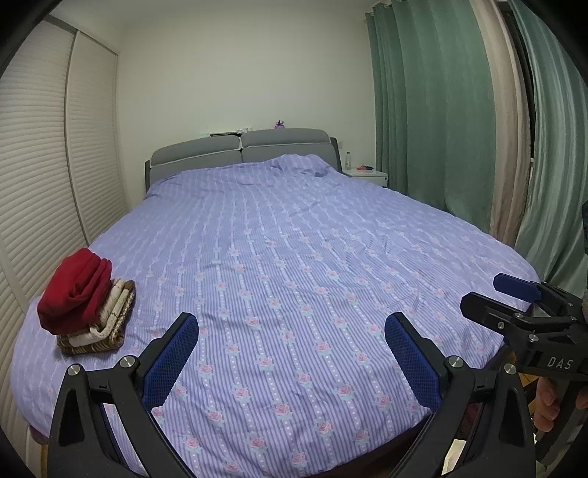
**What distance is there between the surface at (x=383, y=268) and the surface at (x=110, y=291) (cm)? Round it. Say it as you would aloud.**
sixty-three centimetres

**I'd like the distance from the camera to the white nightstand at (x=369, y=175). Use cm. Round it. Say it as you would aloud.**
two hundred twelve centimetres

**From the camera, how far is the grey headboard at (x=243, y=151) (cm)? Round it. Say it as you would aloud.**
one hundred eighty centimetres

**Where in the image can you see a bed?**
(x=294, y=257)

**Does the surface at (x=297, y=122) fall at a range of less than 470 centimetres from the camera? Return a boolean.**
true

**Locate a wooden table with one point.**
can't see any wooden table

